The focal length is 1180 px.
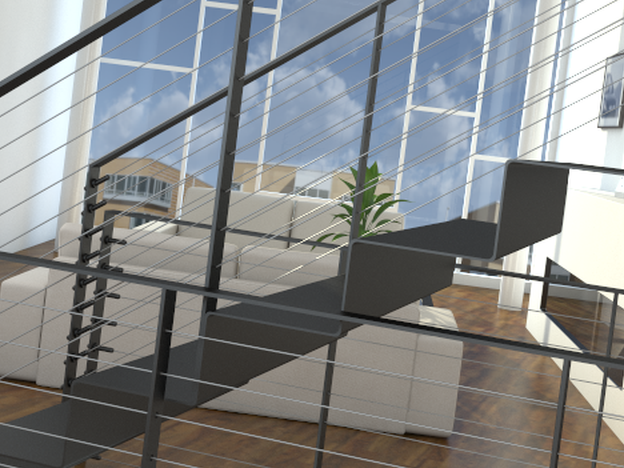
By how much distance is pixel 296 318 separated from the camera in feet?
7.00

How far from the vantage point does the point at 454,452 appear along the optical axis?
3.92 meters

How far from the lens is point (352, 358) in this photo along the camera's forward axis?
4038mm

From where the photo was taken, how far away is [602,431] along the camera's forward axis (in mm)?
4483

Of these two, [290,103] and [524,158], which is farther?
[290,103]

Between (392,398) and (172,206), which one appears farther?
(172,206)

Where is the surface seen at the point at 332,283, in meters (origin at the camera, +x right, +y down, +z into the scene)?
(0.05, 0.11, 2.66)

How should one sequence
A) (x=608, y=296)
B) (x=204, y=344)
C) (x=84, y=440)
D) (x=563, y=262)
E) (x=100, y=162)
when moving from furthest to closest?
(x=563, y=262)
(x=608, y=296)
(x=100, y=162)
(x=84, y=440)
(x=204, y=344)

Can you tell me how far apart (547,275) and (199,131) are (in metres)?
3.11

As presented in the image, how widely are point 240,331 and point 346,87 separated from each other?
249 inches

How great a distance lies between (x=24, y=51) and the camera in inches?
273

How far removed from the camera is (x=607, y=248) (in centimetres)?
495

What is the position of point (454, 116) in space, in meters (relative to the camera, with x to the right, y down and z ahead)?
(1.02, -0.84, 8.42)

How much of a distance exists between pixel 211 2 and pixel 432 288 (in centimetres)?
607

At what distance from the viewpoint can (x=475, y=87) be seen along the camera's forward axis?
8401 millimetres

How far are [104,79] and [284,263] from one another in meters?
4.80

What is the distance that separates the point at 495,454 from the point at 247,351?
1.88 metres

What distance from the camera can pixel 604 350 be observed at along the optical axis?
4811 millimetres

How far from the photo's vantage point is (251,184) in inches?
336

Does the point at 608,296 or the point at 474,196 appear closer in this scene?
the point at 608,296

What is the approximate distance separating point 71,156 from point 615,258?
392 cm

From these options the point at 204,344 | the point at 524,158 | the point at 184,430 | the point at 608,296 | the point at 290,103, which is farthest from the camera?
the point at 290,103

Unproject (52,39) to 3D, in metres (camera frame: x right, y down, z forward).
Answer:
(-1.65, -1.24, 7.48)
